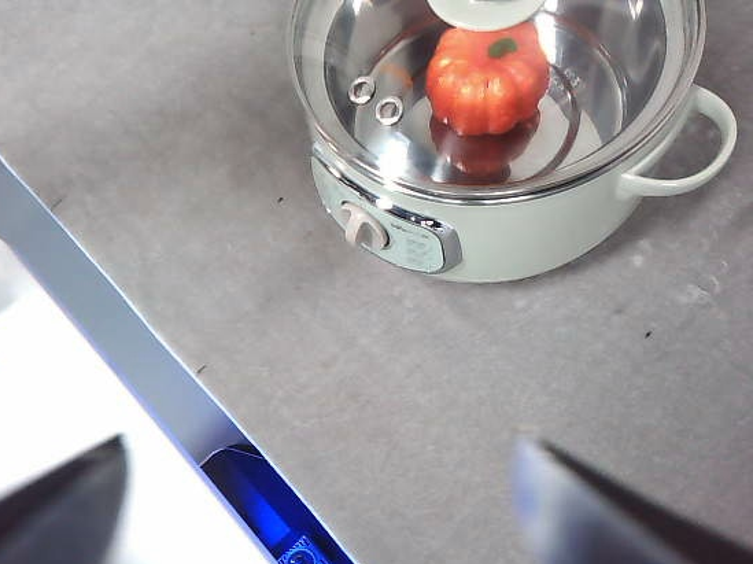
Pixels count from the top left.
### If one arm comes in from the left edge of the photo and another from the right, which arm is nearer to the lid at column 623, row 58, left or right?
right

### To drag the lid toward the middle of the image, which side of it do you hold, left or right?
left

